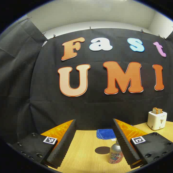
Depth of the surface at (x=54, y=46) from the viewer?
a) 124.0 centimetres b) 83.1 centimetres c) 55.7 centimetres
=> b)
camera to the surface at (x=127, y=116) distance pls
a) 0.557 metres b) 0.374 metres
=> a)
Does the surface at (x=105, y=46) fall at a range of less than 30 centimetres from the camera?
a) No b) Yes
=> a)
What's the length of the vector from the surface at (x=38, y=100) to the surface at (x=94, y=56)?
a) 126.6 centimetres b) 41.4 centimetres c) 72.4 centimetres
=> c)
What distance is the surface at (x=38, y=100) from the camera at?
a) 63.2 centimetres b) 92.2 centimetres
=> a)
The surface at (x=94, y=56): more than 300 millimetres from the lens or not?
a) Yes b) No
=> a)
